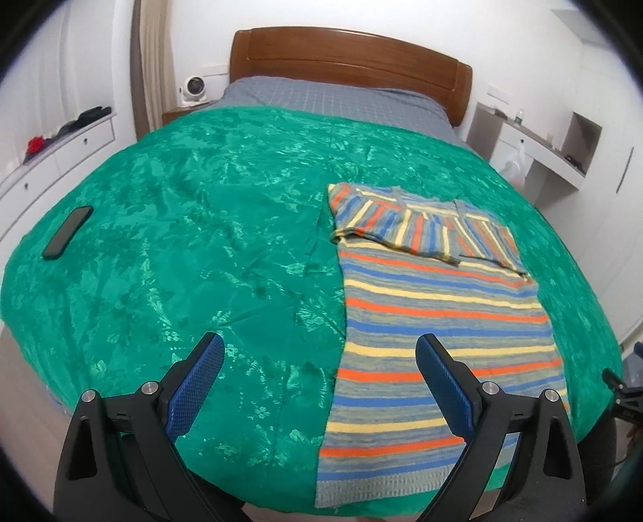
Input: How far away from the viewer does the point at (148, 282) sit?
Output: The camera is 10.2 in from the point at (148, 282).
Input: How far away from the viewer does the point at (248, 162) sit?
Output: The camera is 20.4 in from the point at (248, 162).
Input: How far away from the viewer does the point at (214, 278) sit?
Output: The camera is 11.1 in from the point at (214, 278).
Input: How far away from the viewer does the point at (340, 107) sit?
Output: The camera is 44.6 in from the point at (340, 107).
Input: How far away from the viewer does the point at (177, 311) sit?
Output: The camera is 9.5 in from the point at (177, 311).
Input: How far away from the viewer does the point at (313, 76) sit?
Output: The camera is 52.9 in from the point at (313, 76).
